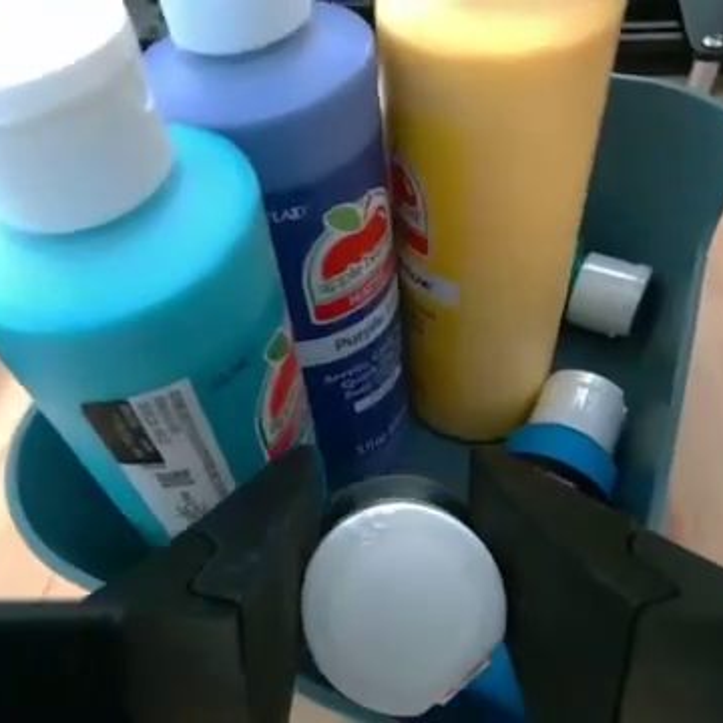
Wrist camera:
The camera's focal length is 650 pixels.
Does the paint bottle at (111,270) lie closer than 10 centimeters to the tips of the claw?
Yep
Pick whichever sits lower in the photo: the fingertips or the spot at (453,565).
The spot at (453,565)
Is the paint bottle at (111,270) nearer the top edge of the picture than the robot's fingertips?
Yep
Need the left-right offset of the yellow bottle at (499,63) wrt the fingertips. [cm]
2.0 centimeters right
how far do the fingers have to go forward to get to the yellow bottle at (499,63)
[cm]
About 3.7 centimeters
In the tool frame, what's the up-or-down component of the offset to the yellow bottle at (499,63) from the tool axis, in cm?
6.8 centimeters up
